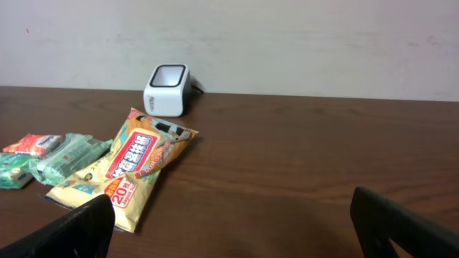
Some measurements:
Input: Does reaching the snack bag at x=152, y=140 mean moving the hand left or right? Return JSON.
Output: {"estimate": "left"}
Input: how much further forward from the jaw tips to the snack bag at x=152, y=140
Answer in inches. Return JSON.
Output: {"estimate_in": 9.2}
